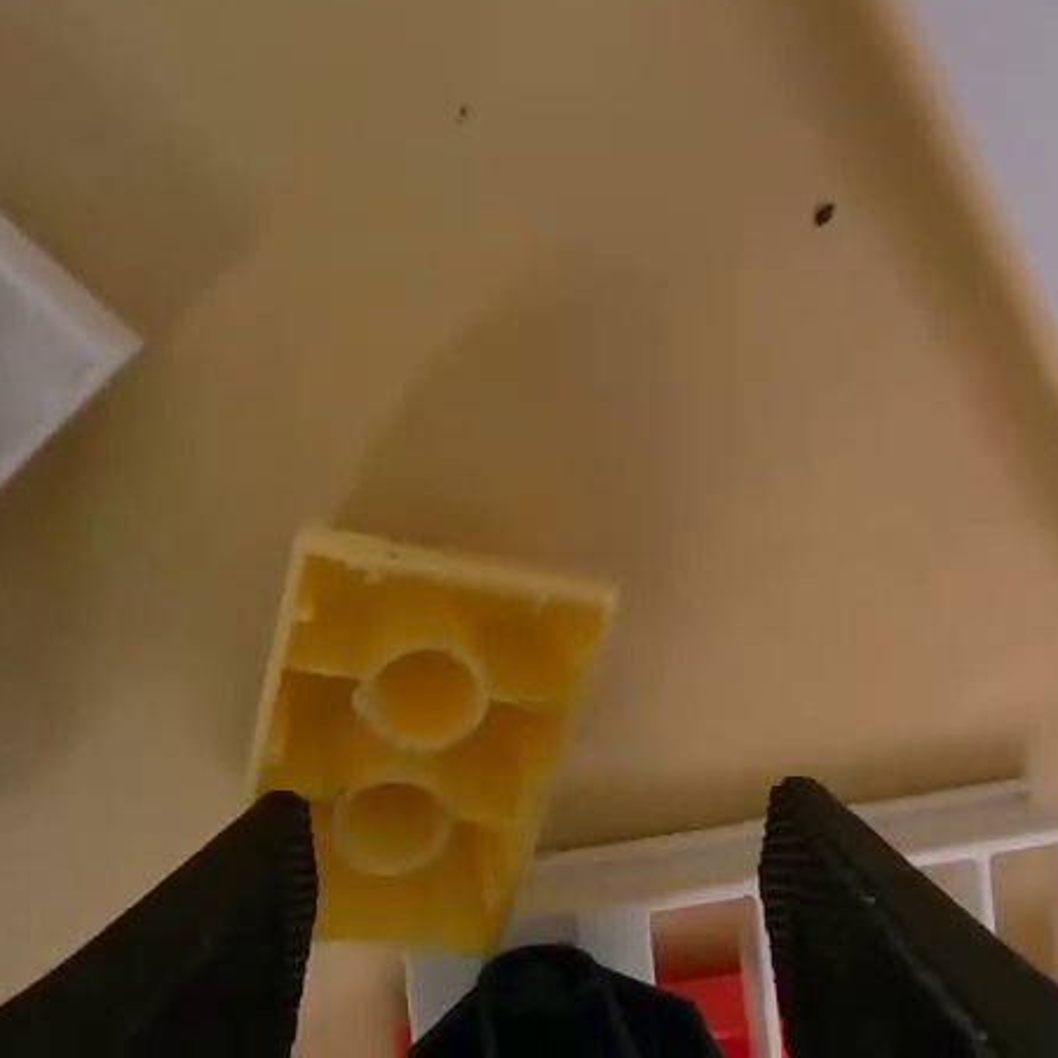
1. What's the actual width across the upturned yellow block near column 442, row 768? Roughly is fine.
Something like 32 mm.
